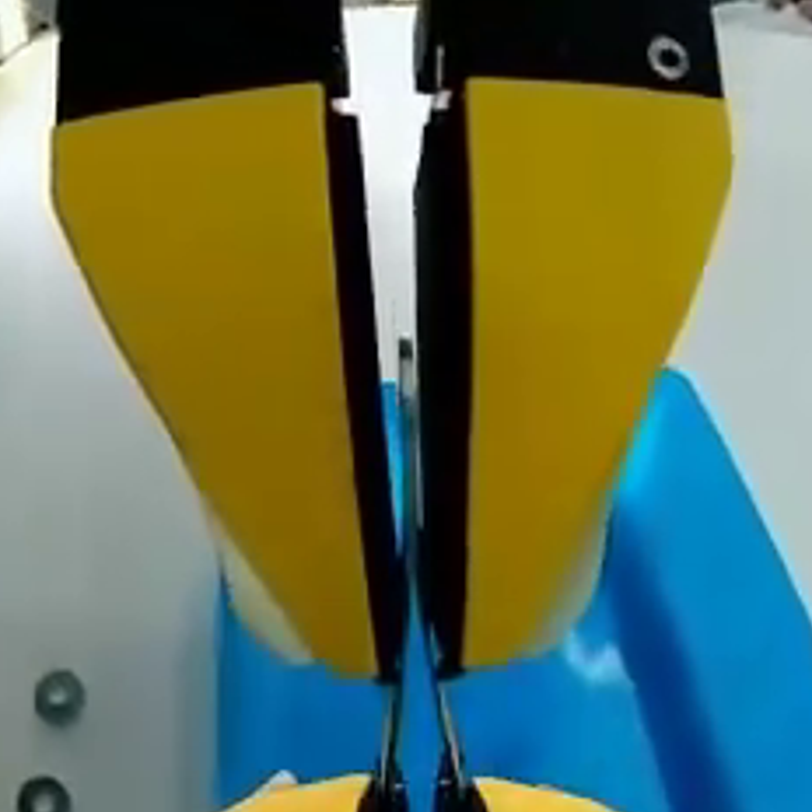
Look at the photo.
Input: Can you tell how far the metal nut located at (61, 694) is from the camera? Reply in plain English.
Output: That's 178 millimetres.
